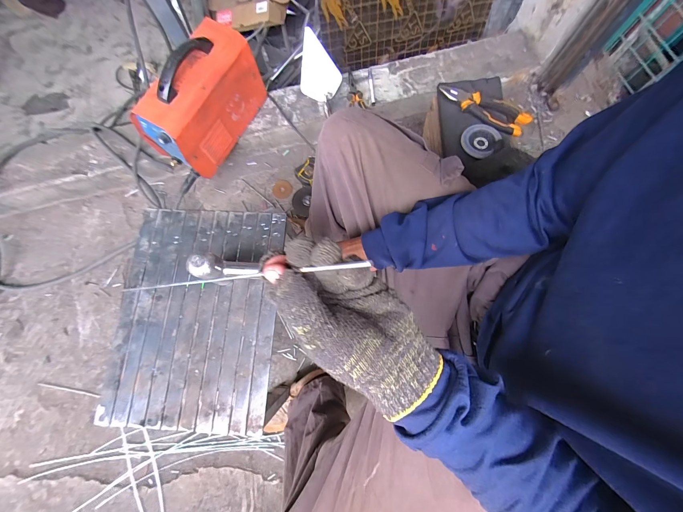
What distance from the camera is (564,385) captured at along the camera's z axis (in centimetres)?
25.3

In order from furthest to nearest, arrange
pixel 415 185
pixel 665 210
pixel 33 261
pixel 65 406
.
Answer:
pixel 33 261 > pixel 65 406 > pixel 415 185 > pixel 665 210

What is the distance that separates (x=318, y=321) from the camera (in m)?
0.205

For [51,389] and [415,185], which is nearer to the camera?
[415,185]

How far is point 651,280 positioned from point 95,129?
48.13 inches

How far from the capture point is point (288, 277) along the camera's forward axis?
0.207 metres

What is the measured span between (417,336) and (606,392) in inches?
5.49

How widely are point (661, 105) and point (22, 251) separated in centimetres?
142.7

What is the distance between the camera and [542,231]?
13.56 inches

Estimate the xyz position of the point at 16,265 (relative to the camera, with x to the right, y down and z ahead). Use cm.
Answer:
(-101.7, 3.1, 90.3)

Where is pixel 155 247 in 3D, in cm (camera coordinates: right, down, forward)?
(-31.6, -1.5, 49.2)

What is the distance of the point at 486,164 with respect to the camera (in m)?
0.560

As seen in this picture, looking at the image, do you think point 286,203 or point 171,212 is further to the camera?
point 286,203

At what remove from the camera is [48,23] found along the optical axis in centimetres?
144.5

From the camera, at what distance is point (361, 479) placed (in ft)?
1.146

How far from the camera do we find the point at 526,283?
35.0 cm

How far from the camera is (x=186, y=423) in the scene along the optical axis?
16.77 inches

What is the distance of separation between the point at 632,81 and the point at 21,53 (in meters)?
2.474

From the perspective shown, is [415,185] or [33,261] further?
[33,261]

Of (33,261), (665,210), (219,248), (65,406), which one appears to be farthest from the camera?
(33,261)

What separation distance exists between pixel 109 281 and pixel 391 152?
92.8cm

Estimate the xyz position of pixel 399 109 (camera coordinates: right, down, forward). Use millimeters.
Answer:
(183, -463, 911)

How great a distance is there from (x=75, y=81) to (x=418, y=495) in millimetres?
2031
